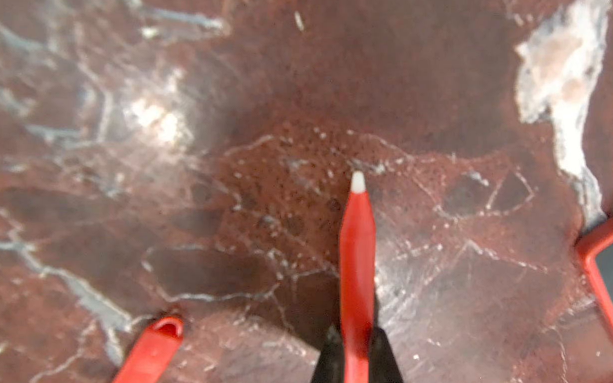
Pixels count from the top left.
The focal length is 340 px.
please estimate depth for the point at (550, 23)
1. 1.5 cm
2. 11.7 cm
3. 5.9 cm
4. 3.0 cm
3

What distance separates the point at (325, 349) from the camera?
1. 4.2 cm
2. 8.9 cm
2

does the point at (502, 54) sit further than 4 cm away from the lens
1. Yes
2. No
1

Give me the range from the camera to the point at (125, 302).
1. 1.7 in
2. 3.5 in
2

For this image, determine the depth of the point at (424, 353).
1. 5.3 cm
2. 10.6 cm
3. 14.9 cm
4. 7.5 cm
2

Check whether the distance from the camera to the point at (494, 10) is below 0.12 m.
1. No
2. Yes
2

